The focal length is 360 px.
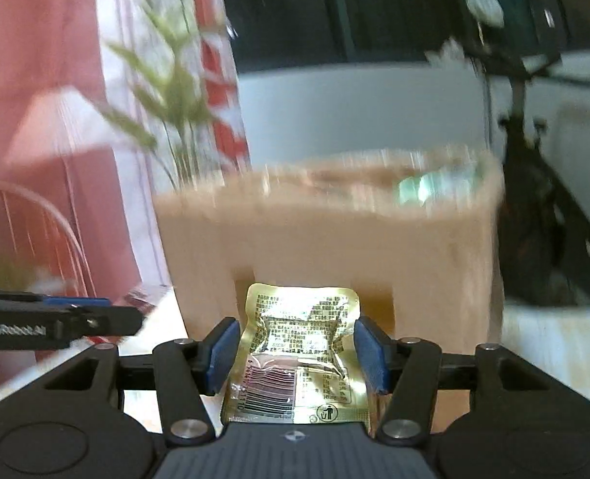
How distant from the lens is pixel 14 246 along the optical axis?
1.491 ft

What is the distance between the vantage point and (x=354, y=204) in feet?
0.689

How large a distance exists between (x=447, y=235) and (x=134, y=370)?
165 mm

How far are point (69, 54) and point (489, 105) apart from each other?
1652 mm

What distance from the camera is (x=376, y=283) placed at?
0.219 meters

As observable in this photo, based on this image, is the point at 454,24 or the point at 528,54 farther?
the point at 454,24

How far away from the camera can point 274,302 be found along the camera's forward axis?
137 millimetres

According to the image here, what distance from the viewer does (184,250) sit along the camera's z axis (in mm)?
320

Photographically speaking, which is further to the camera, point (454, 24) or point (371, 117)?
point (454, 24)

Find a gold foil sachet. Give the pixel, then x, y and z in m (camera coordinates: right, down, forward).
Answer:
[299,355], at (0.002, 0.040, 0.120)

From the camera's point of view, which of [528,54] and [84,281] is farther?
[528,54]

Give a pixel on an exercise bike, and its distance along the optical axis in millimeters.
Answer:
[566, 207], 934 millimeters

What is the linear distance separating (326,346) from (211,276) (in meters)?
0.205

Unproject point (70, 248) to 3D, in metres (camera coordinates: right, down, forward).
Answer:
(-0.394, 0.016, 0.545)

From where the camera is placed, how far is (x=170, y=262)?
0.340 metres

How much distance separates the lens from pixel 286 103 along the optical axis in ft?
3.901

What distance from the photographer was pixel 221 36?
0.808m

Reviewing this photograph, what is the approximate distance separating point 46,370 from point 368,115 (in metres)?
1.273

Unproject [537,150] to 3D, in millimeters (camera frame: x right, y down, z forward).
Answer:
(826, -302, 1004)
